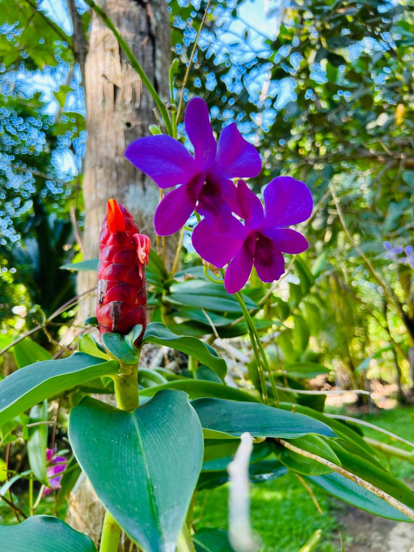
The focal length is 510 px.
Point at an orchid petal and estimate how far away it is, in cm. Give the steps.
Location: (200, 133)
Endpoints: (193, 97), (207, 167)
Size in the image = sqrt((207 - 193)^2 + (167 - 97)^2) = 71 px
Real size: about 4.5 cm
Depth = focal length * real size / size in the image = 510 * 4.5 / 71 = 32.3 cm
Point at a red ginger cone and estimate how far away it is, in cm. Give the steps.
Location: (121, 273)
Endpoints: (120, 204), (122, 332)
Size in the image = sqrt((122 - 120)^2 + (332 - 204)^2) = 128 px
Real size: about 8.5 cm
Depth = focal length * real size / size in the image = 510 * 8.5 / 128 = 33.9 cm
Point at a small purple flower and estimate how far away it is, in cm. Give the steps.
Location: (196, 168)
Endpoints: (154, 217), (243, 138)
Size in the image = sqrt((243 - 154)^2 + (217 - 138)^2) = 119 px
Real size: about 7.7 cm
Depth = focal length * real size / size in the image = 510 * 7.7 / 119 = 33.0 cm
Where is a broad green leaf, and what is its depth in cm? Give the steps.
Location: (255, 420)
Endpoints: (196, 411), (334, 433)
Size in the image = sqrt((334 - 196)^2 + (433 - 411)^2) = 140 px
Real size: about 9.2 cm
Depth = focal length * real size / size in the image = 510 * 9.2 / 140 = 33.5 cm
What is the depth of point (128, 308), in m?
0.338
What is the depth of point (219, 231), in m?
0.335
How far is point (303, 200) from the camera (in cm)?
34.5
